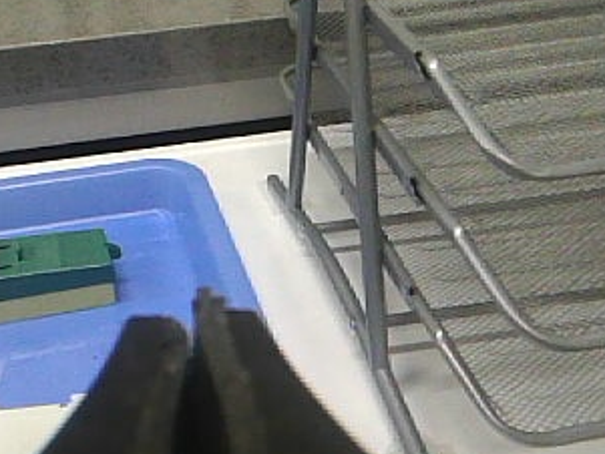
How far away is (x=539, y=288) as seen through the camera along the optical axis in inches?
21.33

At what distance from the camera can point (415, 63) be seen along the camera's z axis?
0.40 metres

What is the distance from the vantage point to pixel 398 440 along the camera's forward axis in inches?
19.36

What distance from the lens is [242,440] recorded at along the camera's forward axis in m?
0.08

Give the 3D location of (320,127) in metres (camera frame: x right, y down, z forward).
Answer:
(0.012, -0.065, 0.651)

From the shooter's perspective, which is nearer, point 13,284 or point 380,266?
point 380,266

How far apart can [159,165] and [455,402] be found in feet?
0.86

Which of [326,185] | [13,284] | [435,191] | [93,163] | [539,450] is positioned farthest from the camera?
[93,163]

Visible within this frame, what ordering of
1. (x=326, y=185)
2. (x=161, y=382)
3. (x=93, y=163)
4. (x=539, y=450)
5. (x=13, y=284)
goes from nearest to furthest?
(x=161, y=382), (x=539, y=450), (x=13, y=284), (x=326, y=185), (x=93, y=163)

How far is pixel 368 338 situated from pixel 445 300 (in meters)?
0.05

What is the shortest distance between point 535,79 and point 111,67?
354mm

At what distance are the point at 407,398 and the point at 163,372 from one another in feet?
1.41

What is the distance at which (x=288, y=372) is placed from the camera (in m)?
0.10

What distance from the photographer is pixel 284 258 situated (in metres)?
0.63

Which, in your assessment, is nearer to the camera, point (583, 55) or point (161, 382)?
point (161, 382)

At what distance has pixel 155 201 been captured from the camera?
66.5 cm

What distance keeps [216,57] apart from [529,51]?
298 mm

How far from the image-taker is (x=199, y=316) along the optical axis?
4.76 inches

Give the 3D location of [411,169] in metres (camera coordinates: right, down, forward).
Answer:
(0.047, -0.025, 0.438)

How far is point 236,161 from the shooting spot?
2.409 ft

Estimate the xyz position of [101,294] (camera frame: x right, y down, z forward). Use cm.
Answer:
(-11.7, 4.0, 56.9)

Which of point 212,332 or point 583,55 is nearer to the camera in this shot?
point 212,332

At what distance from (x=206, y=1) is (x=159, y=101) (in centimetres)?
9.2
